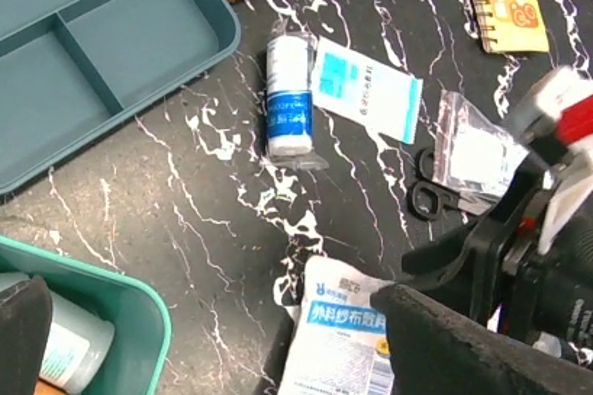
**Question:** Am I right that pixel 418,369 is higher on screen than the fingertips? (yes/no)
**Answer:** No

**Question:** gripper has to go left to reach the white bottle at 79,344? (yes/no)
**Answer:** Yes

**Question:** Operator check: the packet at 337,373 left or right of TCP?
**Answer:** right

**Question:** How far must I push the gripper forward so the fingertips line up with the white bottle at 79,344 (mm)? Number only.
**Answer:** 67

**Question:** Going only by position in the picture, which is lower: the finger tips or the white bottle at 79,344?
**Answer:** The white bottle at 79,344

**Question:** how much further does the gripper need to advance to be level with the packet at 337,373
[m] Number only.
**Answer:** 0.096

